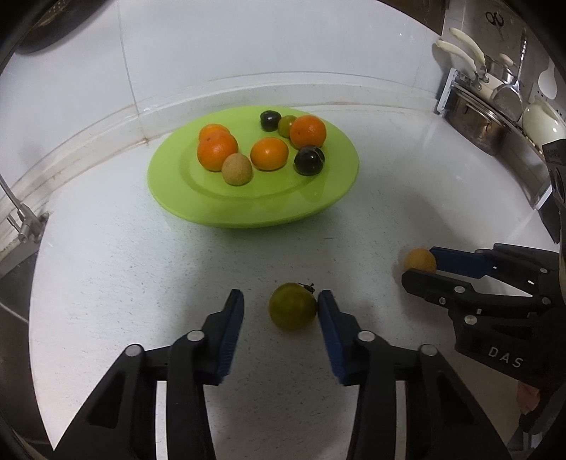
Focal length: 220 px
### I want to know how far the green plate @ (311, 201) is from the camera. [meters]
0.167 m

### Estimate the true distance between the yellow-orange speckled fruit @ (420, 260) and the green-yellow tomato-like fruit @ (291, 306). [meters]
0.101 m

### depth check: the green-yellow tomato-like fruit @ (291, 306) beyond the yellow-orange speckled fruit @ (420, 260)?
nope

### Would you say the spot at (375, 73) is behind the spot at (151, 161), depth-wise, from the camera's view?
yep

### What distance separates the spot at (294, 270) from the camera? [meters]
0.151 m

### Can you tell me whether the spot at (281, 348) or the spot at (238, 130) is closer to the camera?
the spot at (281, 348)

### distance camera the spot at (348, 410)
[meters]
0.097 m

